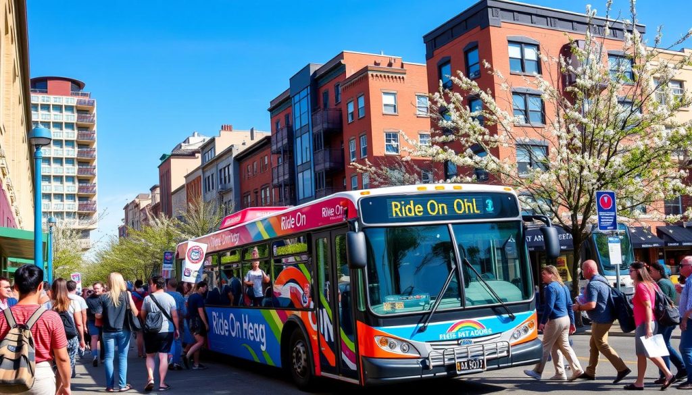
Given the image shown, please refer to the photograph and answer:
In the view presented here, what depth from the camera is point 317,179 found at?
160 ft

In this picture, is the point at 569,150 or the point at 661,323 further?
the point at 569,150

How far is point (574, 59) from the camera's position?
35.9 m

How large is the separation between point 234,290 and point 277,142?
1645 inches

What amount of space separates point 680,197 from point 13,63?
32.1 metres

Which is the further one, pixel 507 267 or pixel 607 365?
pixel 607 365

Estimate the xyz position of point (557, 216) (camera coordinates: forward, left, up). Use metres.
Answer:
(20.34, -5.73, -0.51)

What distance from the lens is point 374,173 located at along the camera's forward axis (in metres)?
40.3

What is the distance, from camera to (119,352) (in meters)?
11.2

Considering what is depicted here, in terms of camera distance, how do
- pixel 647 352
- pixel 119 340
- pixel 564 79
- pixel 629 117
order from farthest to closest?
pixel 564 79 > pixel 629 117 > pixel 119 340 > pixel 647 352

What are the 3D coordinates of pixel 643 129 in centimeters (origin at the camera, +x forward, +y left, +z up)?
(1983, -783, 178)

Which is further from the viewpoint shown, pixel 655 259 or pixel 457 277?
pixel 655 259

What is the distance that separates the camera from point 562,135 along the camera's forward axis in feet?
68.4

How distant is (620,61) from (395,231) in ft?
68.4

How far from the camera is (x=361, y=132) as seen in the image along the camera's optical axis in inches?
1751

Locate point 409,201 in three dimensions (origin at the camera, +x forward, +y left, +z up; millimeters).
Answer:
(9297, -790, -50)

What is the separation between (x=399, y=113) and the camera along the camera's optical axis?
44656mm

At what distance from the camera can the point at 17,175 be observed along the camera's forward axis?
95.0 ft

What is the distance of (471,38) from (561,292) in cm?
2774

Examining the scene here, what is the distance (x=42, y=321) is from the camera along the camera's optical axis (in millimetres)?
5520

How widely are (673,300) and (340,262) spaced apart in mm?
5615

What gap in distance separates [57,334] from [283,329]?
6100 millimetres

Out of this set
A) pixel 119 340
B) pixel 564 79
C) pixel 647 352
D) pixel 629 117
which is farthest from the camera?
pixel 564 79
